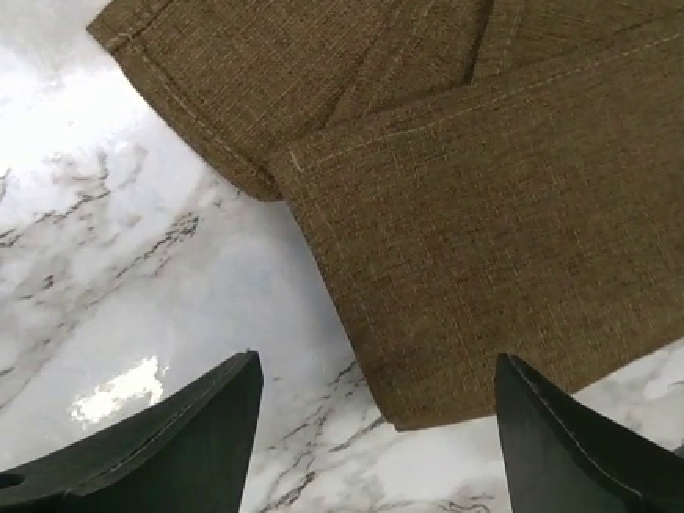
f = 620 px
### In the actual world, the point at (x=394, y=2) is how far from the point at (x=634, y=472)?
16.0 centimeters

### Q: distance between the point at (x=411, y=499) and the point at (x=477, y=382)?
7.2 centimeters

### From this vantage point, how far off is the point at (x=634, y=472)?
7.4 centimeters

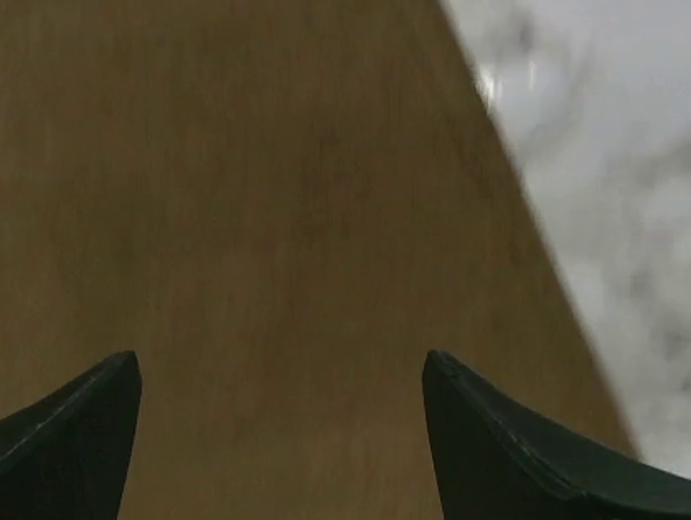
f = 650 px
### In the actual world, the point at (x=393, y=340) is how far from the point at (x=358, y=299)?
2.1 centimeters

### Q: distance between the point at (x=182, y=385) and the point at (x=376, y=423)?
7.6 centimeters

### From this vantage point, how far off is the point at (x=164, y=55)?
21.1 centimeters

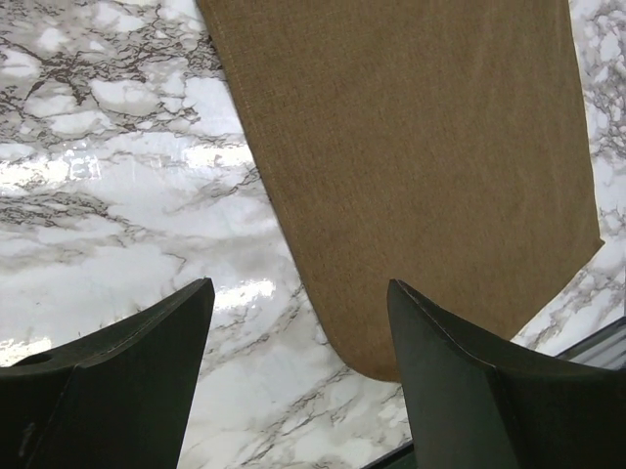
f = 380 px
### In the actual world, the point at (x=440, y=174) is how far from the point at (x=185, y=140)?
25.9 centimeters

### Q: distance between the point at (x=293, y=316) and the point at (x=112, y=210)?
16.4 centimeters

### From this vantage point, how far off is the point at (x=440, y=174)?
40.2 centimeters

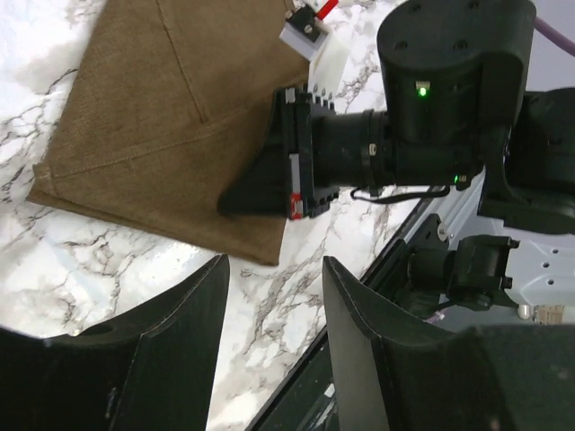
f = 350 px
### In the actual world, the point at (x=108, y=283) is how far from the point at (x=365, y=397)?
26.2 centimeters

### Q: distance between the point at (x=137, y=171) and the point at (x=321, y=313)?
25.6 centimeters

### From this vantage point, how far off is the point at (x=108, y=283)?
27.4 centimeters

